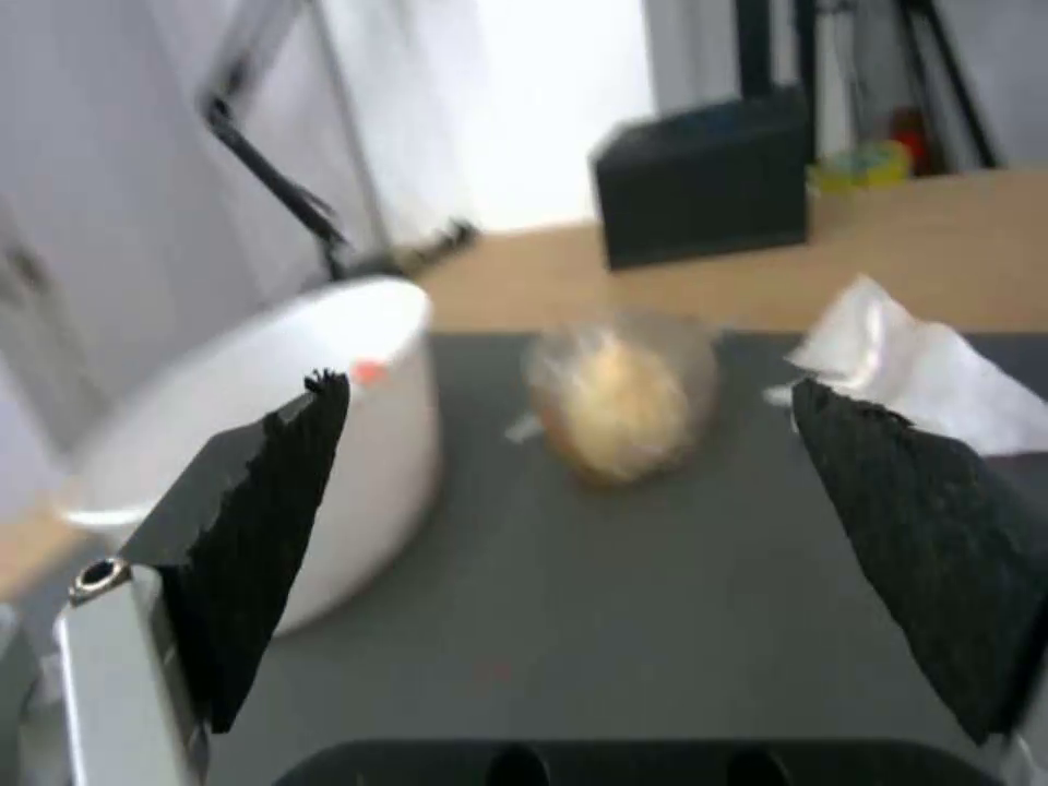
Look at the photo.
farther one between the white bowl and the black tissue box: black tissue box
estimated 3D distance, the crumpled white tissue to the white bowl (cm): 29.9
